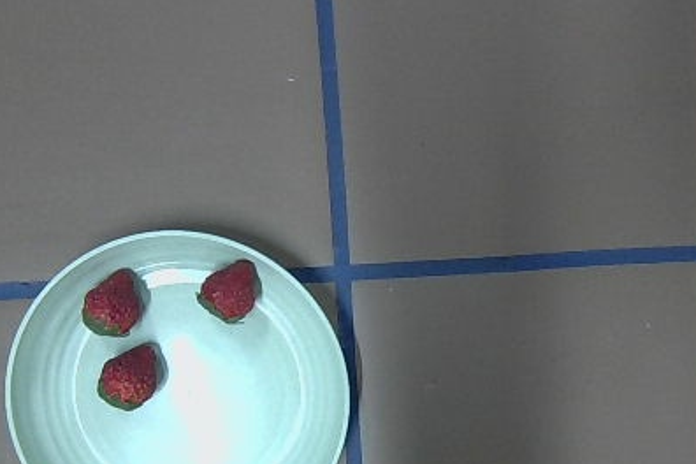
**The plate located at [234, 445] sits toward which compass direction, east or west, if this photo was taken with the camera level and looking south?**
East

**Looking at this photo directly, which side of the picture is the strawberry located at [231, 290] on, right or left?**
Left

